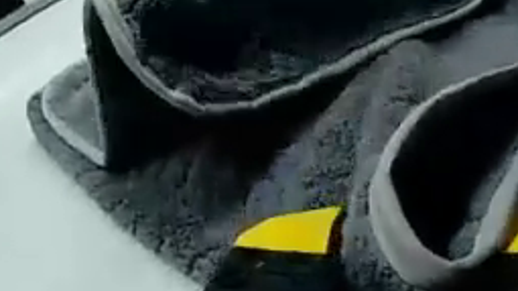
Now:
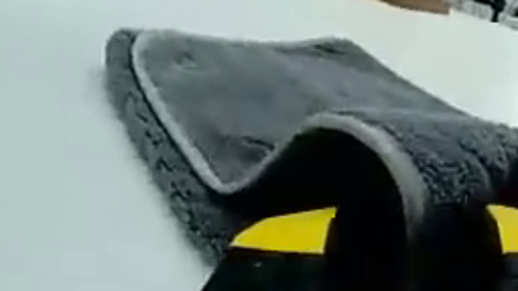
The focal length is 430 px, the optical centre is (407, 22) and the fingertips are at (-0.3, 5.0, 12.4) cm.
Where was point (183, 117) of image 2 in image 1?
[91, 131]
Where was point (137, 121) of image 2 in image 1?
[68, 164]
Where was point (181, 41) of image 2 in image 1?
[79, 70]
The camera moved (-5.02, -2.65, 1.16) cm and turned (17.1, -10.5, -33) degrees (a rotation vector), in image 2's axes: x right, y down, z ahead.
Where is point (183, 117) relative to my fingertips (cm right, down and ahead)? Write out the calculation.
Same point in image 1: (91, 131)
Lens distortion: too large to triangulate
Depth by eye ≈ 19.8 cm
Right of the camera ≈ -11.6 cm
Down from the camera ≈ 4.9 cm
Offset = (right, down, depth) - fingertips = (-11.6, 4.9, 19.8) - (-0.3, 5.0, 12.4) = (-11.3, -0.1, 7.4) cm
Between the fingers? no
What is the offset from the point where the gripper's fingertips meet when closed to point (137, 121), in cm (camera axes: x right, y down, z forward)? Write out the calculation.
Same point in image 1: (68, 164)
Lens distortion: too large to triangulate
Depth by eye ≈ 18.5 cm
Right of the camera ≈ -13.9 cm
Down from the camera ≈ 5.0 cm
Offset = (right, down, depth) - fingertips = (-13.9, 5.0, 18.5) - (-0.3, 5.0, 12.4) = (-13.6, 0.0, 6.1) cm
Between the fingers? no
